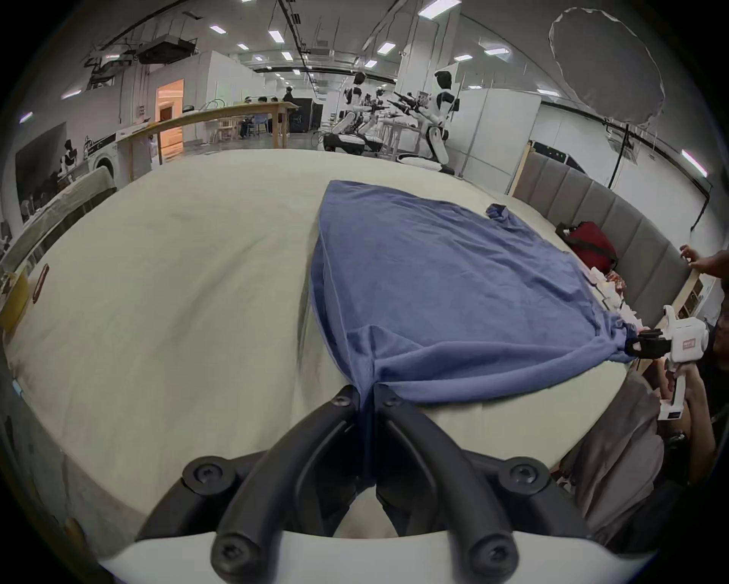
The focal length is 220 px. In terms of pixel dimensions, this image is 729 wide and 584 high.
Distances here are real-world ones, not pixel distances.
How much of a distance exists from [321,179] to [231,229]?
29.6 cm

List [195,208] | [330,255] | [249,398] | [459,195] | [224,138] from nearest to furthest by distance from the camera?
[249,398]
[330,255]
[195,208]
[459,195]
[224,138]

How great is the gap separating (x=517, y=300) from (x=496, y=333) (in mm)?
82

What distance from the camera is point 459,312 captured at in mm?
192

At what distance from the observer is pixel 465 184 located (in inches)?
34.92

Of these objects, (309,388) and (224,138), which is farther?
(224,138)

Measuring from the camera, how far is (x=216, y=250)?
0.21m

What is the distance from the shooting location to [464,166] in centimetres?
285.4

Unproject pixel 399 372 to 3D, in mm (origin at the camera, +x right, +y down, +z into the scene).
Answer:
(23, 52, 135)

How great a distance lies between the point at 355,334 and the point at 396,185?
506 mm

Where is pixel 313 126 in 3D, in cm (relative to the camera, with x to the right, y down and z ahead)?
(-180.9, -590.6, 604.0)

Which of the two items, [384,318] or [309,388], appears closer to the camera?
[309,388]

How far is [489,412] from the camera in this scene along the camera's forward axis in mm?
126

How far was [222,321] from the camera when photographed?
150mm

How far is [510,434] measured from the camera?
0.11 m

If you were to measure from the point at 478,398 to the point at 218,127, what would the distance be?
7266 mm

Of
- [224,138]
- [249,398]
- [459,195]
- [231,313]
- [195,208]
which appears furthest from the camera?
[224,138]

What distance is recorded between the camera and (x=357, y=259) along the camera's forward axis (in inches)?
8.86

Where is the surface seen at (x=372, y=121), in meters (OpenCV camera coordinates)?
(0.167, -3.668, 3.698)

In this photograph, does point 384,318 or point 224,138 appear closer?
point 384,318

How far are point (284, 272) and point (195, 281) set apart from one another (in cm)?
9.5

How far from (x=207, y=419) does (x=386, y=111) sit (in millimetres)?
4904

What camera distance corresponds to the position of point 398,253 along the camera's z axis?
0.799 feet
